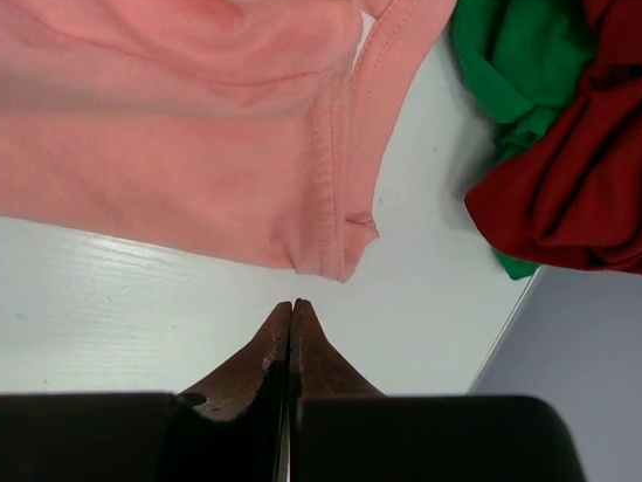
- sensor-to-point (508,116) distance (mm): 211
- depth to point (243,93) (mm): 175
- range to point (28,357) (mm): 184
